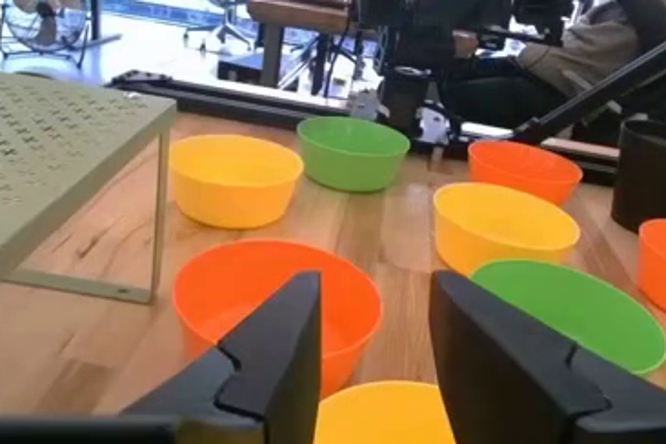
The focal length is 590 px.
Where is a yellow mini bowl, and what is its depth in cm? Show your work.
Pixel: (517, 226)
Edges: (435, 230), (579, 230)
Apparent size = 579 - 435 = 144 px
Physical size: about 11.9 cm
Depth = focal length * physical size / apparent size = 590 * 11.9 / 144 = 48.8 cm
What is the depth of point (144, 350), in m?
0.35
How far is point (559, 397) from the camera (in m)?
0.06
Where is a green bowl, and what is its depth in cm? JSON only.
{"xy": [352, 135], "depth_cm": 67.5}
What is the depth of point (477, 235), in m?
0.45
